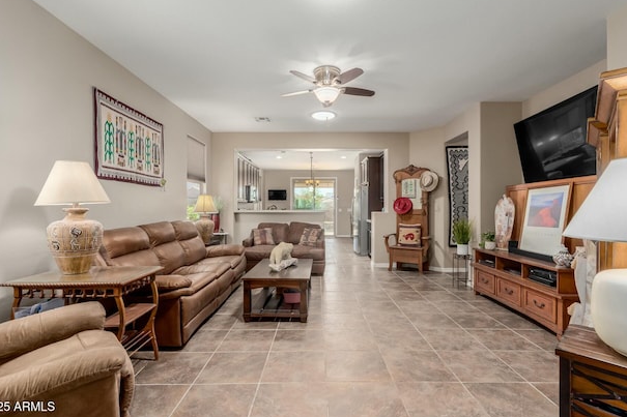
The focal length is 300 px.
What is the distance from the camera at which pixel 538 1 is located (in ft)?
6.94

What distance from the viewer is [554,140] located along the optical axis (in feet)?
11.3

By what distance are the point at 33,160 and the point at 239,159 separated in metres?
4.90

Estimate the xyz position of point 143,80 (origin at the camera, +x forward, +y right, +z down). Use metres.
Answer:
(3.48, -1.98, -1.50)

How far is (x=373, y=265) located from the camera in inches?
236

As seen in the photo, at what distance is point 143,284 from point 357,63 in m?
2.74

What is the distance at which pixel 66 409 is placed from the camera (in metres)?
1.10

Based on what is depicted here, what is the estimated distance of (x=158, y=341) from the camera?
255 centimetres

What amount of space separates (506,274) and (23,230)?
4.51 meters

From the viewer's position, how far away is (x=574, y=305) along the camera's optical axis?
2389 mm

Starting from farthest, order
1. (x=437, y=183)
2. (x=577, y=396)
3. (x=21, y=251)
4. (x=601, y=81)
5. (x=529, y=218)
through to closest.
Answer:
(x=437, y=183) > (x=529, y=218) > (x=21, y=251) > (x=601, y=81) > (x=577, y=396)

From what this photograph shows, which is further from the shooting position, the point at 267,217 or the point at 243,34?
the point at 267,217

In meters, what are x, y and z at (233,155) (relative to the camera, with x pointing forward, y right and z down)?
(6.03, -1.61, -1.07)

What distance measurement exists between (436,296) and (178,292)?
10.6ft

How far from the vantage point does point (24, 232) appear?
2090 millimetres

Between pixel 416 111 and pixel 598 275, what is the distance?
13.5 ft

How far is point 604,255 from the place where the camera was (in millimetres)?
1513

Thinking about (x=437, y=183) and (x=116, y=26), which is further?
(x=437, y=183)

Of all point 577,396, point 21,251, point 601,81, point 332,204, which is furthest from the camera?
point 332,204

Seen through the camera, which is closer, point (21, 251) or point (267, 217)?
point (21, 251)

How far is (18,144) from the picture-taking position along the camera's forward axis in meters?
2.02

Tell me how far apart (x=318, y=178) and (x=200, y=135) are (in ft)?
21.1

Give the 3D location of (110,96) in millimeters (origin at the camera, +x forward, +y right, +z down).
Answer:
(2945, -2002, -1104)
